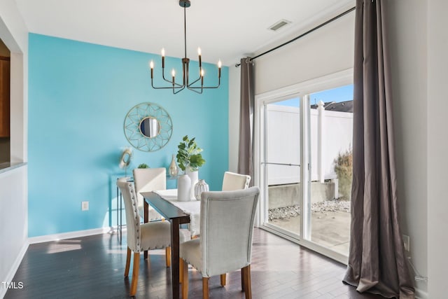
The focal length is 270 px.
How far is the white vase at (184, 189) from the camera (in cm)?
254.5
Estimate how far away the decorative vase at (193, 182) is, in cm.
270.1
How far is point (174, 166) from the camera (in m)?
4.113
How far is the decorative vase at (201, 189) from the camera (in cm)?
256.1
